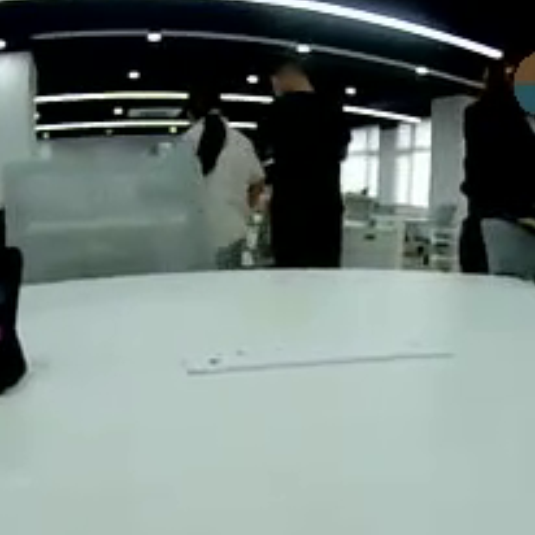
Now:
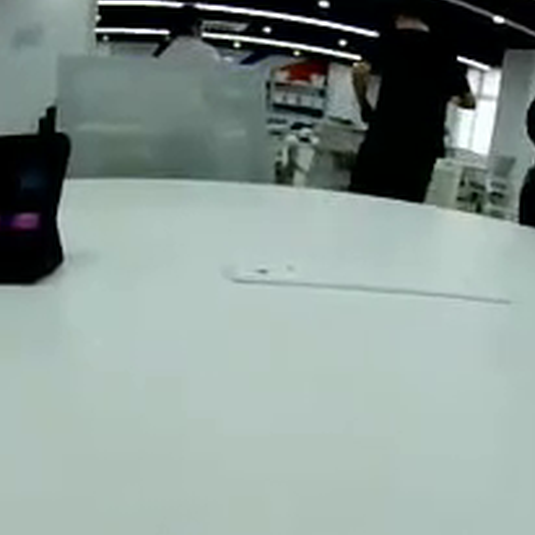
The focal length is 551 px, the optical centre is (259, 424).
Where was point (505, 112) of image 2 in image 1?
[439, 161]
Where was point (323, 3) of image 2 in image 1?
[251, 79]
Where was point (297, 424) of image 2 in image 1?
[261, 500]
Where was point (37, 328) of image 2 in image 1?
[9, 436]
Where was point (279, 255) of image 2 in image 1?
[231, 341]
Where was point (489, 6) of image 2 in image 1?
[411, 59]
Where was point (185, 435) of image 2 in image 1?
[159, 522]
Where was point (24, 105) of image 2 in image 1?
out of view
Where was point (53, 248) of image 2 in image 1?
[16, 358]
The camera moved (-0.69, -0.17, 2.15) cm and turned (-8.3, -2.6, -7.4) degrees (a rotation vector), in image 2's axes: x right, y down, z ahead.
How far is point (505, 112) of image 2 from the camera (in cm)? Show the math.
Match in image 1: (439, 161)
Lens distortion: too large to triangulate
Depth by eye ≈ 503.2 cm
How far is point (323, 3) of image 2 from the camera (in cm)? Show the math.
Match in image 1: (251, 79)
Lens distortion: too large to triangulate
Depth by eye ≈ 492.9 cm
